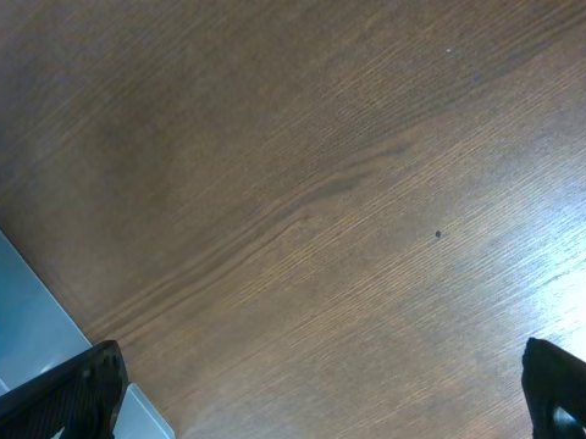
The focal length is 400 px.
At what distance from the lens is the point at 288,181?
327 millimetres

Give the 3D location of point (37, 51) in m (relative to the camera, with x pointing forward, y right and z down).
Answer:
(0.352, -0.221, -0.145)

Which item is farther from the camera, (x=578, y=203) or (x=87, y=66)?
(x=87, y=66)

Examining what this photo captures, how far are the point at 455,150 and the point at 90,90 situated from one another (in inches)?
12.17

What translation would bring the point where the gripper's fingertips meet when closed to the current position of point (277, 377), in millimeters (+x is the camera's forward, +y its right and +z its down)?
(255, -18, 105)

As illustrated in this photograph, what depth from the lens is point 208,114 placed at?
0.332 meters

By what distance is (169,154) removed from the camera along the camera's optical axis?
0.342 metres

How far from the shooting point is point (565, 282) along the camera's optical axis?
300mm

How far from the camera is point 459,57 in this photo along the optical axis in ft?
0.965

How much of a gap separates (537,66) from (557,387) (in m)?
0.287

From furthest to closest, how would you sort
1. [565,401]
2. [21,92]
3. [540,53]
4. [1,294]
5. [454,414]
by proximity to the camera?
[1,294] → [21,92] → [454,414] → [540,53] → [565,401]

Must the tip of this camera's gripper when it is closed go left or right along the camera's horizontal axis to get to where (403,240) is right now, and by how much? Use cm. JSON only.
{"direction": "right", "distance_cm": 8.5}

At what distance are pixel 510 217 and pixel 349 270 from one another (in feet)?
0.440

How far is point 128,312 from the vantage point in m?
0.366

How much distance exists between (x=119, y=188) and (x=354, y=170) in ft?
0.671

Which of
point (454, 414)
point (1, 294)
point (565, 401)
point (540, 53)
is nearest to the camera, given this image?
point (565, 401)

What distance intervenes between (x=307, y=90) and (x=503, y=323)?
24.7 centimetres

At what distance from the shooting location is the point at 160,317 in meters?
0.361

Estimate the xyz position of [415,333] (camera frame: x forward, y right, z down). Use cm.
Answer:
(32.5, 10.3, 9.5)

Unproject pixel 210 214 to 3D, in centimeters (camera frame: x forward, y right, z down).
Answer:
(34.2, -6.9, -0.5)

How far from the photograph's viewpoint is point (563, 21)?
27.9cm

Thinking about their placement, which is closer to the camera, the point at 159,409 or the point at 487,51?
the point at 487,51

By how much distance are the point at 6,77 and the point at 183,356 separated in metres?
0.293

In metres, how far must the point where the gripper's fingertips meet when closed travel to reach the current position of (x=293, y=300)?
0.247

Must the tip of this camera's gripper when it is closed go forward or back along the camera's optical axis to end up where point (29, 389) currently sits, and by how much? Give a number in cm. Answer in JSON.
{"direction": "back", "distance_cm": 2.3}

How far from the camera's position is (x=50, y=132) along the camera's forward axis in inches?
14.11

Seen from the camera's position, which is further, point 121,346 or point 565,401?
point 121,346
